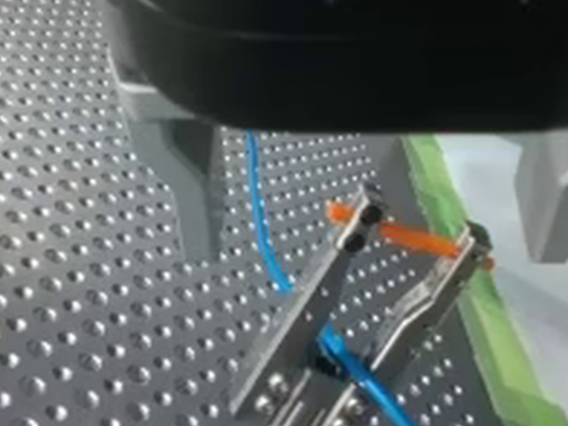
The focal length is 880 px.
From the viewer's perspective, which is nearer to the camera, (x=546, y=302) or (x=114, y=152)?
(x=114, y=152)

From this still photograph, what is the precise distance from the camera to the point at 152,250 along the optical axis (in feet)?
1.400

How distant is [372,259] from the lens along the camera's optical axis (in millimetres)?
524

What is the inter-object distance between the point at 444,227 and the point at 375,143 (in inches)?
4.18

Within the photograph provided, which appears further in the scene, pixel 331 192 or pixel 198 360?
pixel 331 192

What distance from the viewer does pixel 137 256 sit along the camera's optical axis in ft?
1.389

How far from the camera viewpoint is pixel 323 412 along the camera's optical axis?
0.662 ft

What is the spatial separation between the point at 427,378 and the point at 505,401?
0.048 meters

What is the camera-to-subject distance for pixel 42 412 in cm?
31.5

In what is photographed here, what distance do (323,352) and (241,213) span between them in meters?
0.301

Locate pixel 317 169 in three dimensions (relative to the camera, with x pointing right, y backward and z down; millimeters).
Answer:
(23, -595, -30)

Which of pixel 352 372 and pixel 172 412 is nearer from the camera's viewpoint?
pixel 352 372

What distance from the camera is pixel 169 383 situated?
0.357 metres

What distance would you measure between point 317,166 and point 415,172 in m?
0.109

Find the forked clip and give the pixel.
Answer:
(311,311)

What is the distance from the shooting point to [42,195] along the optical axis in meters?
0.423

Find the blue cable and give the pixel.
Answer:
(366,383)

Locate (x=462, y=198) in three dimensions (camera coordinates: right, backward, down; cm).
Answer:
(13.9, -68.1, -1.1)

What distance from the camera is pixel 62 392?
32.7 centimetres
